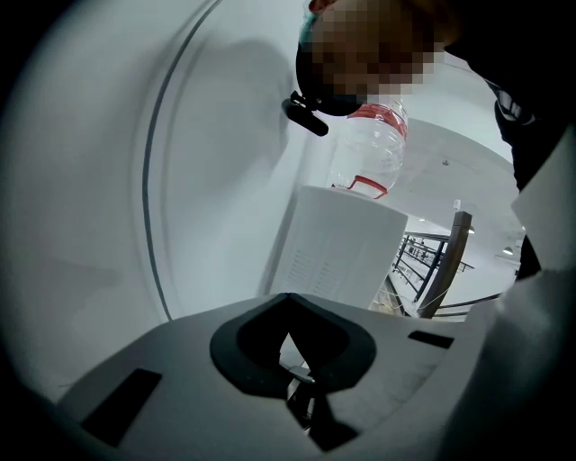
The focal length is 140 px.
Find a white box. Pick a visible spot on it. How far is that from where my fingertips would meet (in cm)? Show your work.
Where the fingertips would meet: at (297, 290), depth ≈ 11.0 cm
White box: at (342, 257), depth ≈ 30.0 cm
Ahead = object depth - fingertip depth = 30.0 - 11.0 = 19.0 cm
Right of the fingertips ≈ 11.9 cm
Down from the fingertips ≈ 1.3 cm
Distance = sqrt(ahead^2 + right^2 + down^2) = sqrt(19.0^2 + 11.9^2 + 1.3^2) = 22.5 cm
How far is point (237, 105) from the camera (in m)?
0.145
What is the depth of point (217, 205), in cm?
18.7
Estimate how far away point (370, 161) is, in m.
0.307
